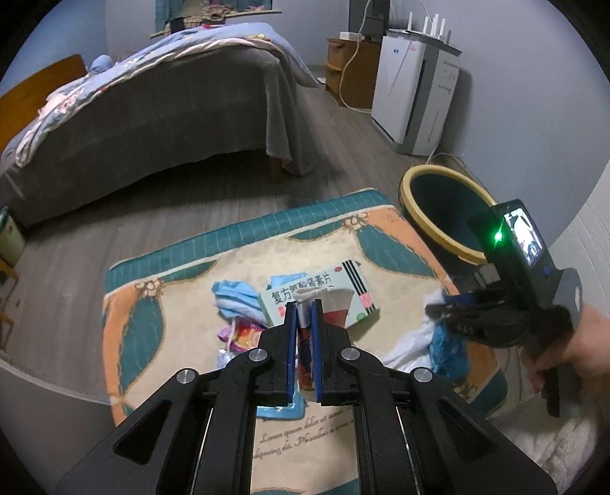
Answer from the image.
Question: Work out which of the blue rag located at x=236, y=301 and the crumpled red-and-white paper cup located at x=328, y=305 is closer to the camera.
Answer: The crumpled red-and-white paper cup, I think.

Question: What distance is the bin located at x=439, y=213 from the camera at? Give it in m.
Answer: Its depth is about 0.521 m.

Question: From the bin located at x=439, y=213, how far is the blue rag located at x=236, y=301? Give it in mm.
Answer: Roughly 516 mm in a straight line.

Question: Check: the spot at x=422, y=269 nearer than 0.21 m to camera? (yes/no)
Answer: no

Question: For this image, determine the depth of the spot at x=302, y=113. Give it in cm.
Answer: The camera is 123.2 cm from the spot at x=302, y=113.

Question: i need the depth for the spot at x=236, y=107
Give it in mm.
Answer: 547 mm or so.

